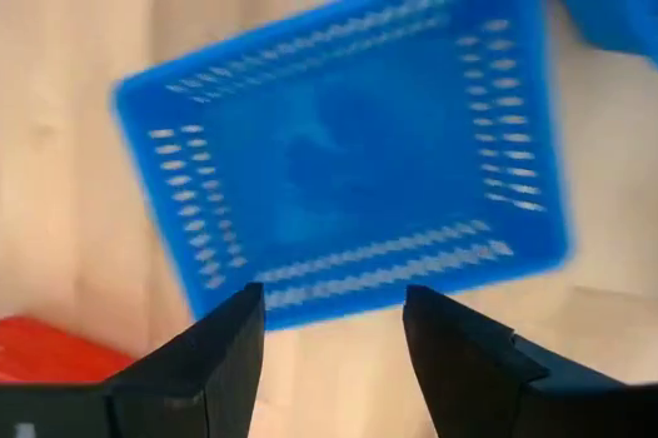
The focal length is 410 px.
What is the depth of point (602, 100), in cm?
18.2
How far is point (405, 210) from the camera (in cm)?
20.1
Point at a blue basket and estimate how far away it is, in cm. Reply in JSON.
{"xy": [355, 163], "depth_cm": 19.9}
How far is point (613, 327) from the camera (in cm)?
20.9
